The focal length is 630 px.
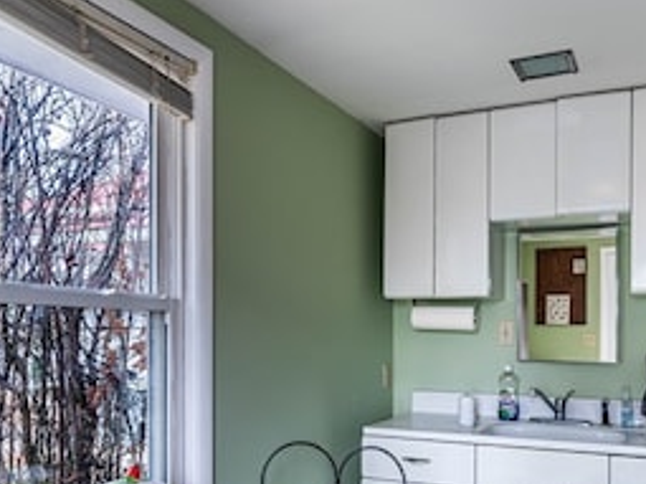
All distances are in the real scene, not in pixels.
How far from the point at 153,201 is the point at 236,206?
35 centimetres

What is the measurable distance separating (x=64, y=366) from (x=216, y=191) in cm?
78

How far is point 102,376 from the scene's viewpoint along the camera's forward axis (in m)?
1.74

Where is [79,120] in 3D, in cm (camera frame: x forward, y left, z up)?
(176, 63, 30)

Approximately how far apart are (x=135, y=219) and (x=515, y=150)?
1.76 meters

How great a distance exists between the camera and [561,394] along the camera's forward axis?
2.88 metres

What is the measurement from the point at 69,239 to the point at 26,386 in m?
0.39

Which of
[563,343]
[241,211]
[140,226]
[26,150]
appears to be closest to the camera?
[26,150]

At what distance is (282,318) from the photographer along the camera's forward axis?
2428 mm

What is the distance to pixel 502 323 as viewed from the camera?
3.04 metres

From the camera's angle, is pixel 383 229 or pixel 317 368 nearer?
pixel 317 368

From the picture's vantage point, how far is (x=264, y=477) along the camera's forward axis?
222 centimetres

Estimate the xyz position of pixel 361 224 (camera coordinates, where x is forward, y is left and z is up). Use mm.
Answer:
(3106, -195, 56)

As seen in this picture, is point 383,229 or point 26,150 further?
point 383,229

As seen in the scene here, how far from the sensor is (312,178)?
8.99ft

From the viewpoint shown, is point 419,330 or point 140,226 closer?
point 140,226

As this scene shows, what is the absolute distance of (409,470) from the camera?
101 inches

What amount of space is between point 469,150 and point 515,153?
0.21m

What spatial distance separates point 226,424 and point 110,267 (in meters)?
0.67

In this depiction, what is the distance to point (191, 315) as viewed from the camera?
1973mm

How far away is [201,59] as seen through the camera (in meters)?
2.12

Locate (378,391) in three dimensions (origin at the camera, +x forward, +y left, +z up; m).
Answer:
(3.11, -0.29, -0.78)

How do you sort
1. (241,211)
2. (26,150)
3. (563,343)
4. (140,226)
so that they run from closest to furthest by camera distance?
(26,150) < (140,226) < (241,211) < (563,343)
